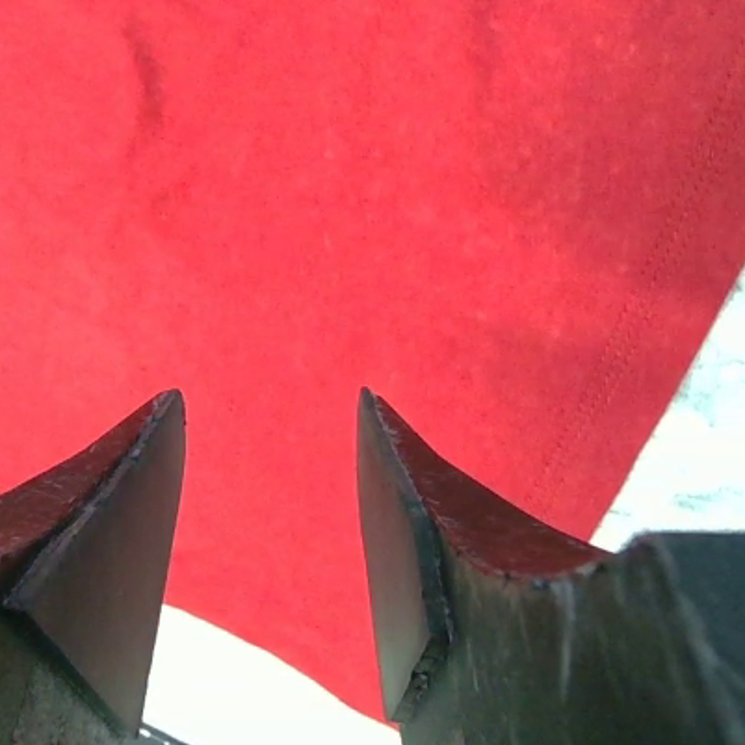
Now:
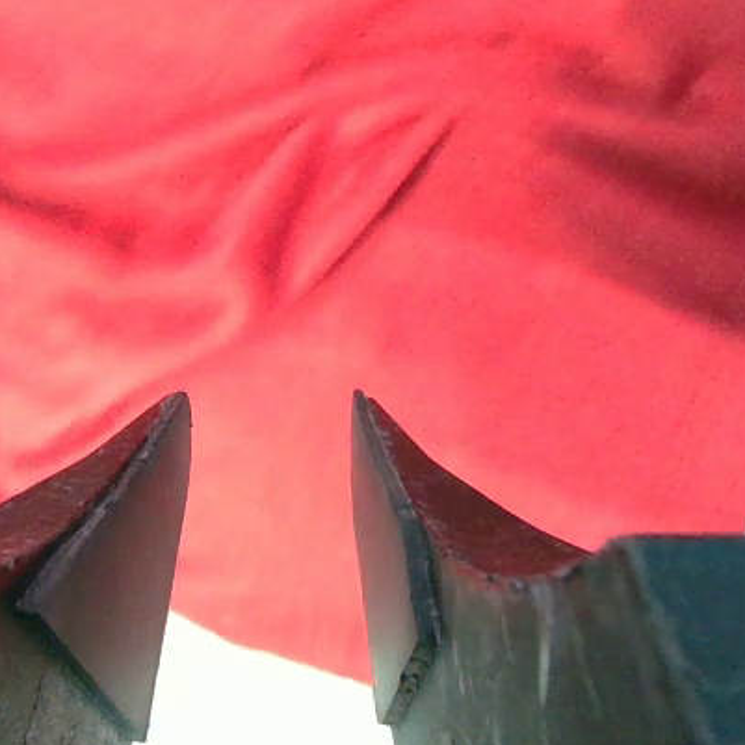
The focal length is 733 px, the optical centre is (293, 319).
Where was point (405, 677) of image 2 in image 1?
on the gripper
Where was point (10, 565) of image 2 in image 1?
on the gripper
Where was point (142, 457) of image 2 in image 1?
on the gripper
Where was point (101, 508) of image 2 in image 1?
on the gripper
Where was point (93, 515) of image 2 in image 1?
on the gripper
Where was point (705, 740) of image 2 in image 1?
on the gripper
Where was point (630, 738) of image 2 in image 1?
on the gripper
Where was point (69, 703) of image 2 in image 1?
on the gripper
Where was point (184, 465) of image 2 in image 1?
on the gripper
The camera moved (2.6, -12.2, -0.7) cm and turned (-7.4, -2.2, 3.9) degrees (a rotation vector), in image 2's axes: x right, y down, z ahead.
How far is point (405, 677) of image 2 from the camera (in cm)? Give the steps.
Match in image 1: it moves with the camera, so can't triangulate
Depth ~ 7.6 cm
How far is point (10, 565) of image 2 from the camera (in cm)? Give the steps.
Match in image 1: it moves with the camera, so can't triangulate
Depth ~ 6.4 cm
